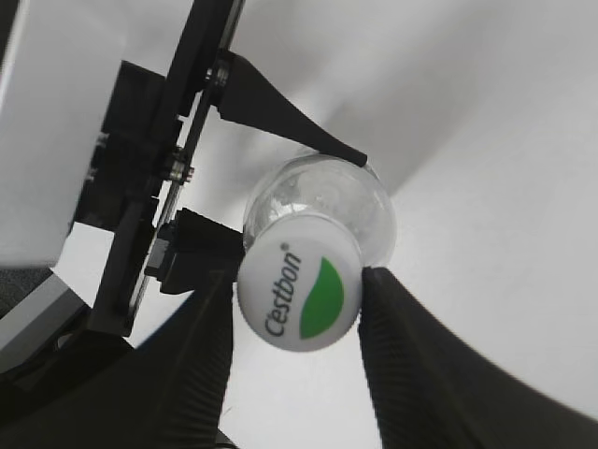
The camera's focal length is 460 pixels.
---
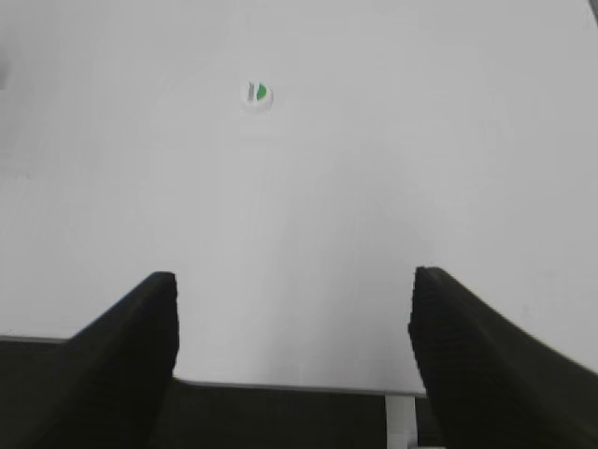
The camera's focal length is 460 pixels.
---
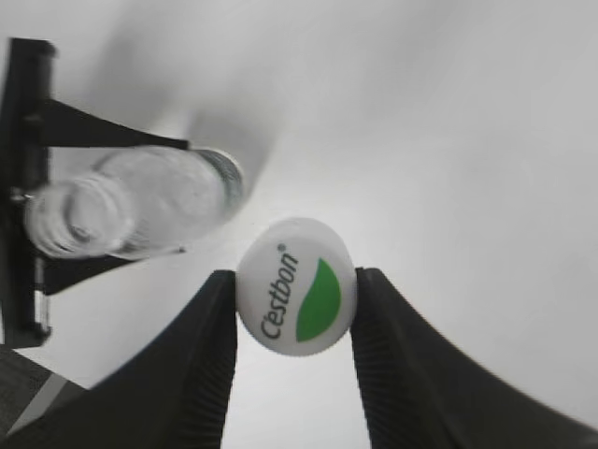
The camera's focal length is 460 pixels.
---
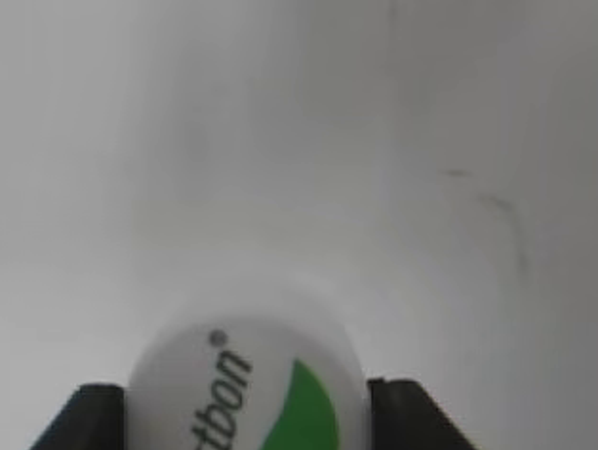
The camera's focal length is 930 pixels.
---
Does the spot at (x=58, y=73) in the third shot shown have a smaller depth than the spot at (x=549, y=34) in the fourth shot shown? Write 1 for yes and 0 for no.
0
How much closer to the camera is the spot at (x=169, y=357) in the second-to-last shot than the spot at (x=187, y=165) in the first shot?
8.8 cm
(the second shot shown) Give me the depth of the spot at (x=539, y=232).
approximately 36.5 cm
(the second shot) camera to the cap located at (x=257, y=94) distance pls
approximately 42.5 cm
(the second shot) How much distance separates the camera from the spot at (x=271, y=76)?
approximately 43.5 cm
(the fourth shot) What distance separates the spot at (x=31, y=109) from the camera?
approximately 17.1 cm
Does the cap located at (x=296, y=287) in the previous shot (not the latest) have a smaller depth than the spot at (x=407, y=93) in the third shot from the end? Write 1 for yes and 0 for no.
1
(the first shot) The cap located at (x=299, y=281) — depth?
approximately 11.1 cm
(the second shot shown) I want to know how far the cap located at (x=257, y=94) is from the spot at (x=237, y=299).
approximately 19.4 cm
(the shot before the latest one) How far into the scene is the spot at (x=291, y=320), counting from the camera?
approximately 11.0 cm
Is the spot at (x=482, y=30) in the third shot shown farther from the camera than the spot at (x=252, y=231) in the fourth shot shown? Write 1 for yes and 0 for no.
1
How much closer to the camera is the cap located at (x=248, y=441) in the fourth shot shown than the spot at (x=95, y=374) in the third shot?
25.2 cm
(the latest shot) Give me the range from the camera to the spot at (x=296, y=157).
approximately 17.0 cm
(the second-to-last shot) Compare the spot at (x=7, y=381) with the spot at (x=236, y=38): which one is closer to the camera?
the spot at (x=236, y=38)
